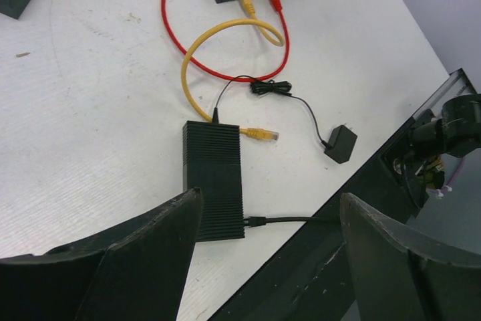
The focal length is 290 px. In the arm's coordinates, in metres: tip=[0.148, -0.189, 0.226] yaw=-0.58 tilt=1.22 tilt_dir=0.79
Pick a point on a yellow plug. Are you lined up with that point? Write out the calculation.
Yellow plug: pixel (254, 133)
Where the gripper would land, going straight down: (184, 224)
Error right in the image ≈ 0.076 m
Error up in the image ≈ 0.124 m
Image right, in the arm's axes = (cos(yaw), sin(yaw)) = (cos(-0.58), sin(-0.58)) = (0.836, -0.548)
Image up, in the arm's axes = (-sin(yaw), cos(yaw)) = (0.548, 0.836)
Move = error right · image right + error up · image up = 0.076 · (0.836, -0.548) + 0.124 · (0.548, 0.836) = (0.131, 0.062) m
Target = tip + move = (0.148, -0.189) + (0.131, 0.062) = (0.279, -0.127) m
Distance to move = √(0.131² + 0.062²) = 0.145 m
Lined up (within 0.02 m)? 0.145 ≥ 0.02, so no
